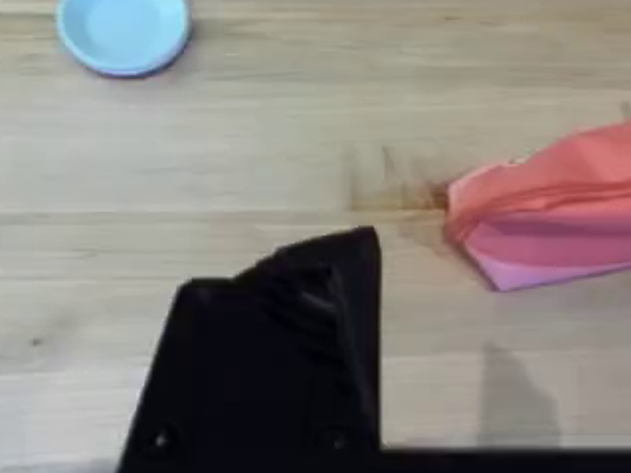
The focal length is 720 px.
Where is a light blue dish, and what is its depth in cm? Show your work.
Pixel: (121, 20)
Opposite edges: (56, 20), (190, 20)
Size in the image = 190 - 56 = 134 px
True size: about 8.2 cm
Depth = focal length * true size / size in the image = 720 * 8.2 / 134 = 44.1 cm
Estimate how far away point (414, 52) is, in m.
0.502
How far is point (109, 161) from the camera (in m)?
0.440
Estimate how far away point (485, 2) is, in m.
0.527
